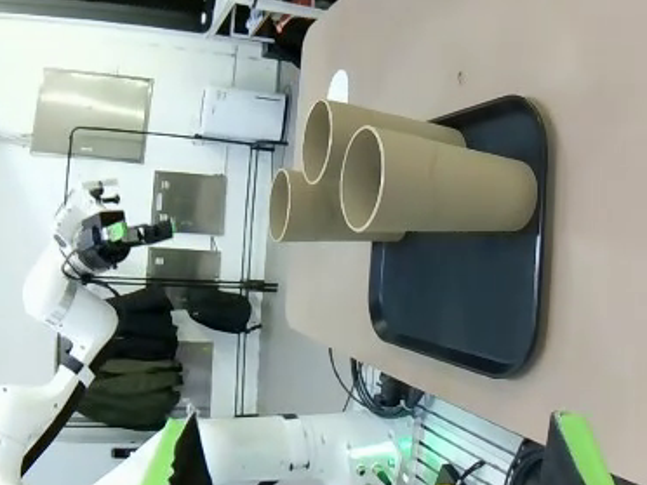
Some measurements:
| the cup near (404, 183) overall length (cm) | 17 |
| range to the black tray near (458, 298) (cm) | 65 |
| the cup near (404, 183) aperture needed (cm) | 7 |
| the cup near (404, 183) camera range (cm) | 48 |
